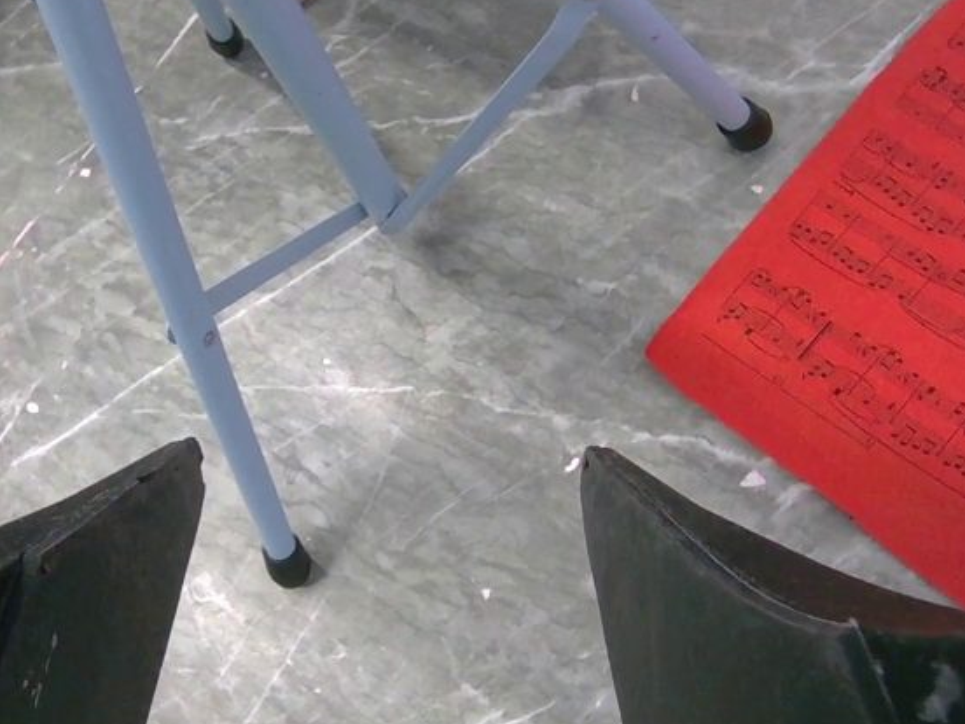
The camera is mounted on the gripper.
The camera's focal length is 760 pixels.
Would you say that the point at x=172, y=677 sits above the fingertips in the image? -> No.
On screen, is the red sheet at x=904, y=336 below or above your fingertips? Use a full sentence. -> In the 2D image, the red sheet at x=904, y=336 is above the fingertips.
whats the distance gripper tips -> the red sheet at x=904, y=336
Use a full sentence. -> From the fingertips, the distance to the red sheet comes to 27.2 centimeters.
